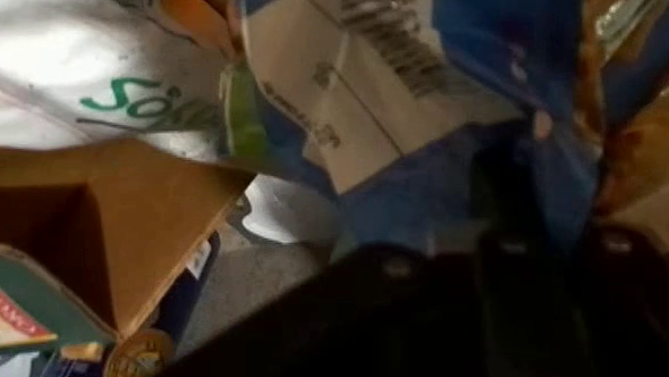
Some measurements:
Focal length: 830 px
> Identify whichever of the surface at <498, 229> and the surface at <113, 371> lies farther from the camera.
My answer is the surface at <113, 371>.
> depth check: the surface at <3, 252> vs the surface at <75, 264>, which is farther
The farther one is the surface at <75, 264>.
> distance from camera to the surface at <73, 346>, in inches?
That's 17 inches.
> Has the surface at <94, 334> got more than 35 inches of space between it and the camera?
Nope
> depth of the surface at <184, 262>
(Unit: inches)
I'd estimate 17 inches.
